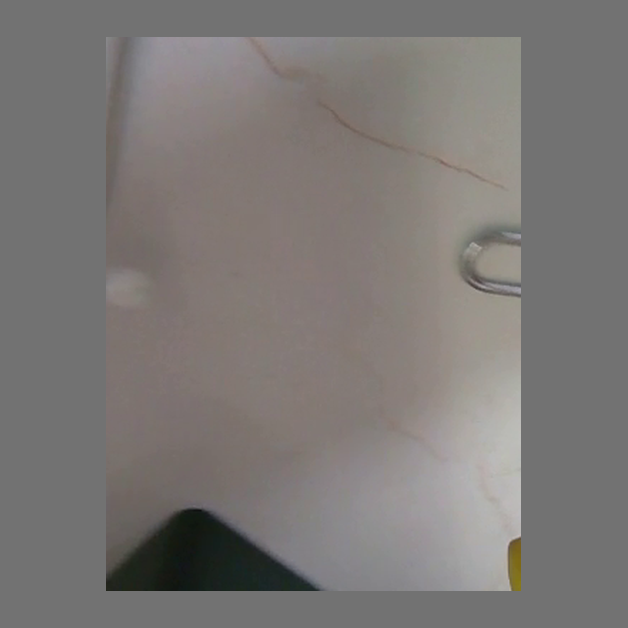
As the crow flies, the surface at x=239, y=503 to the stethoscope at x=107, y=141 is 152 mm.
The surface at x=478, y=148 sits 186 mm from the camera.
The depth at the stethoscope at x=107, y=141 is 181 mm.
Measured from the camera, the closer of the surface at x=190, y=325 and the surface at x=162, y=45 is the surface at x=162, y=45.
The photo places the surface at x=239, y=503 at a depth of 242 mm.
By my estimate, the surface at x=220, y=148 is 184 mm from the camera.
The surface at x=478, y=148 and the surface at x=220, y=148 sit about 88 mm from each other.
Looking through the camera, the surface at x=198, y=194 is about 190 mm away.
